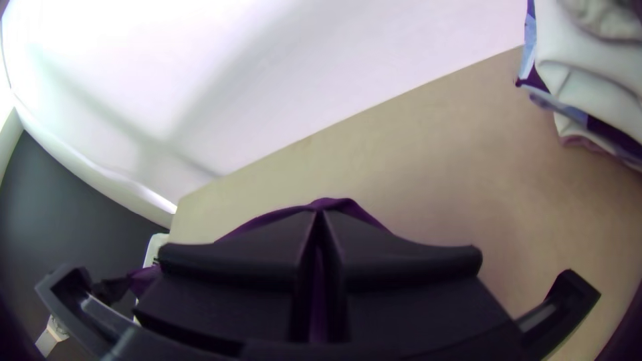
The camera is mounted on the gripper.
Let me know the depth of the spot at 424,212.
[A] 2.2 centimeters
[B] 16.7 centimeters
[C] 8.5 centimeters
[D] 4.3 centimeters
B
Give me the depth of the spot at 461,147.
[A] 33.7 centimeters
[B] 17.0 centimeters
B
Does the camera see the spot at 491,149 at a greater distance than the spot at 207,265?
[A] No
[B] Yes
B
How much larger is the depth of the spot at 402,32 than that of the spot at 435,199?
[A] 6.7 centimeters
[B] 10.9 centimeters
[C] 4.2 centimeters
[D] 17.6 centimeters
B
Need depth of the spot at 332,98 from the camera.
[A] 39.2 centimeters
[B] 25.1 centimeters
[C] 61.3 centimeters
A
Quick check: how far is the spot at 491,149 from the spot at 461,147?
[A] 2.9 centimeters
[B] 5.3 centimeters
A
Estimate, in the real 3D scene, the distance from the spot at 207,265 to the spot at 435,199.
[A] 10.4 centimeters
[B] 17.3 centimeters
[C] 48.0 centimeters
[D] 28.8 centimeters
B
